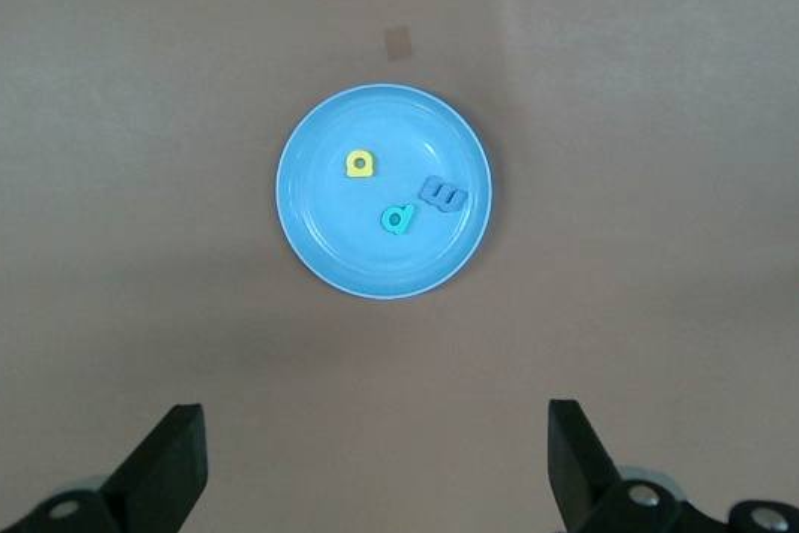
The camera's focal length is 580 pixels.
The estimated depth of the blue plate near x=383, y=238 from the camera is 55 cm.
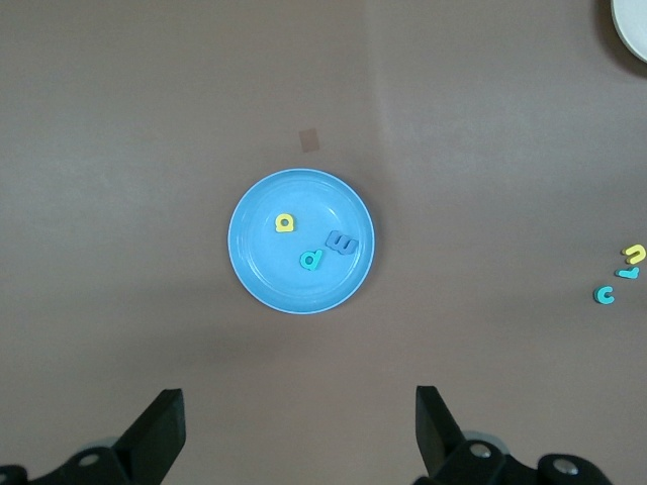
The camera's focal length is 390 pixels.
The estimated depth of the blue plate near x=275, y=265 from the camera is 55 cm.
